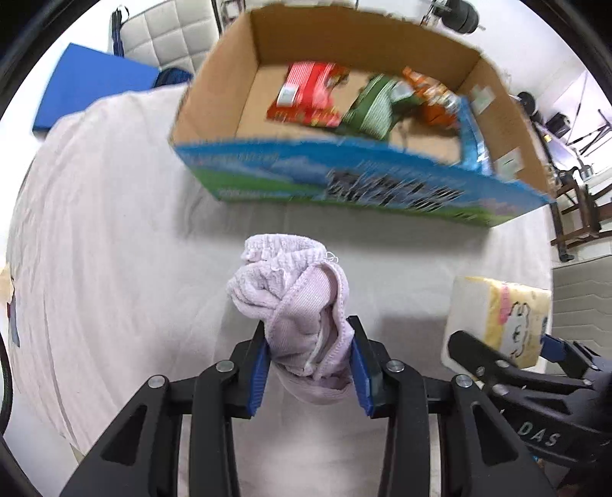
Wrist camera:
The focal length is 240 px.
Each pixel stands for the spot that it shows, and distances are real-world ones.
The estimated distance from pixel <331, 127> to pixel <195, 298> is 241 millimeters.
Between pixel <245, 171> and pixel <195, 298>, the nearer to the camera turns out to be pixel <245, 171>.
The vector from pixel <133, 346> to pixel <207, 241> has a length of 154 millimeters.
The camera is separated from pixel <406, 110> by 240 millimeters.
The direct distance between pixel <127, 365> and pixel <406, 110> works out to 471 millimeters.
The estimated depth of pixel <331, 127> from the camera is 241 millimeters.
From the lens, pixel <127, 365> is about 193 millimeters away.
